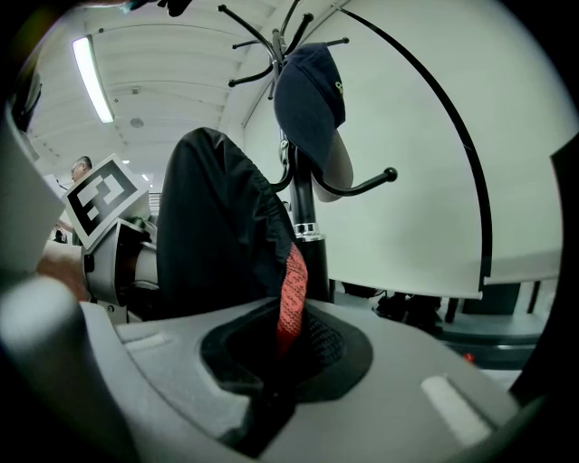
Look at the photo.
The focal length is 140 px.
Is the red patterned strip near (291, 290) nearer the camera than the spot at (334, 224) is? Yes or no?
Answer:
yes
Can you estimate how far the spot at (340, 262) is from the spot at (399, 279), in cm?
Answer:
about 24.5 cm
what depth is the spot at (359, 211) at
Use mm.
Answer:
about 479 mm
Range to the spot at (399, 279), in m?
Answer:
about 0.361 m
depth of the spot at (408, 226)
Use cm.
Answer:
about 34.0 cm
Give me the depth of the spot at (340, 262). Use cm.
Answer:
about 56.3 cm
